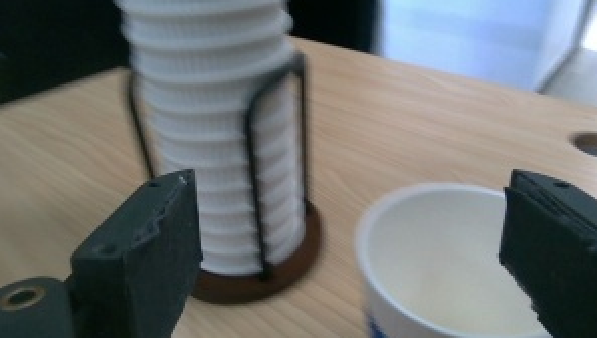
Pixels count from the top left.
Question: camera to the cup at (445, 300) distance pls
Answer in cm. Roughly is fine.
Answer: about 19 centimeters

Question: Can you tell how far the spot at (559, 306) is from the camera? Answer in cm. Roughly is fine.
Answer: about 8 centimeters

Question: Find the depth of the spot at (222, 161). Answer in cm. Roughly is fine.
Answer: about 21 centimeters

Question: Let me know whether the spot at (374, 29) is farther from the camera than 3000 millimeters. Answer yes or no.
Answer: no

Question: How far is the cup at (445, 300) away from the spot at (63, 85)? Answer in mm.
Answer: about 1328 millimeters

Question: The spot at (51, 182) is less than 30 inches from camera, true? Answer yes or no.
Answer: yes

